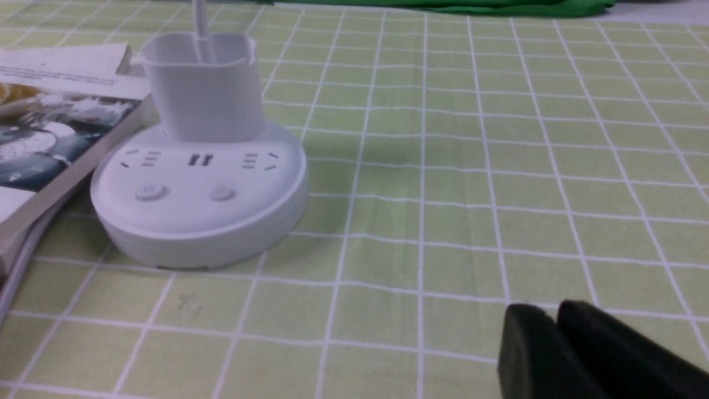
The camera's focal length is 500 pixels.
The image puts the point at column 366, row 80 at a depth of 48cm.
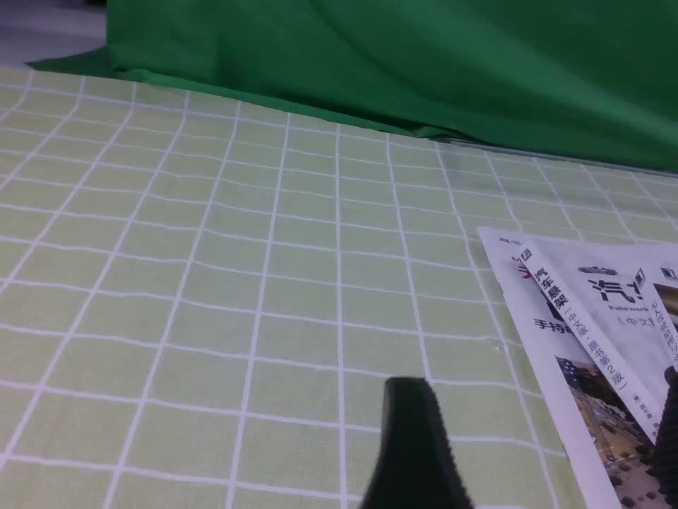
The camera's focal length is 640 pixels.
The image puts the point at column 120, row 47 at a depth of 63cm.
